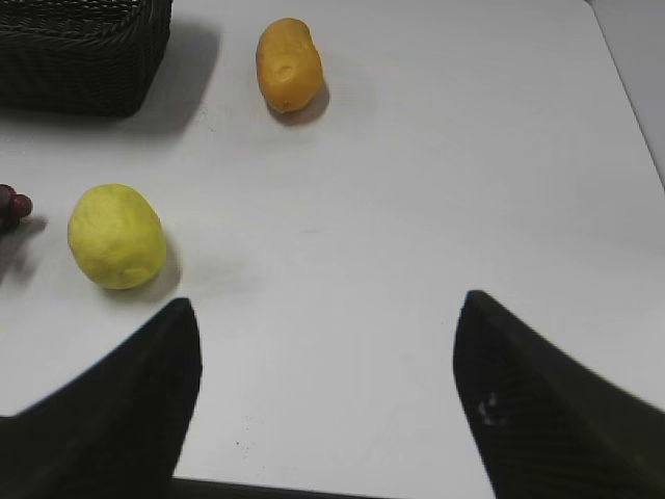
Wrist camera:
Question: Compare the depth of the orange fruit at (x=289, y=64) and pixel (x=337, y=46). Which is farther?
Answer: pixel (x=337, y=46)

Question: Pixel (x=501, y=369) or the yellow lemon-like fruit at (x=117, y=235): which one is nearer the camera?
Answer: pixel (x=501, y=369)

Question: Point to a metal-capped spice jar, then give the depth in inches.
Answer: Not in frame.

